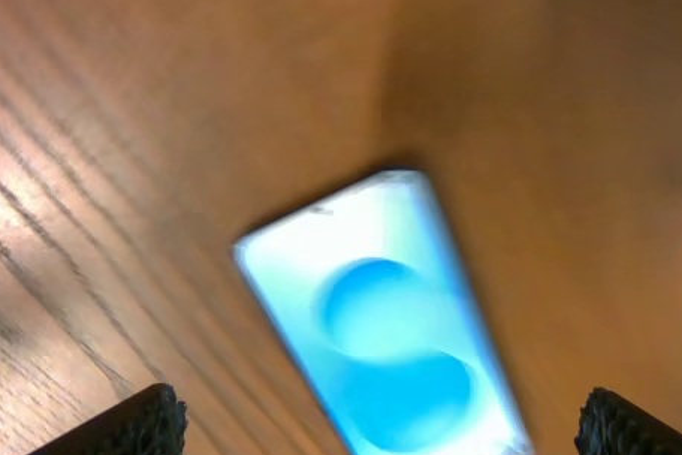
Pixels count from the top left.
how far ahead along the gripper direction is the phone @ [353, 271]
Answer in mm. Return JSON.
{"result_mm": 86}
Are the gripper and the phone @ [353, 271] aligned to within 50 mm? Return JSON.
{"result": true}
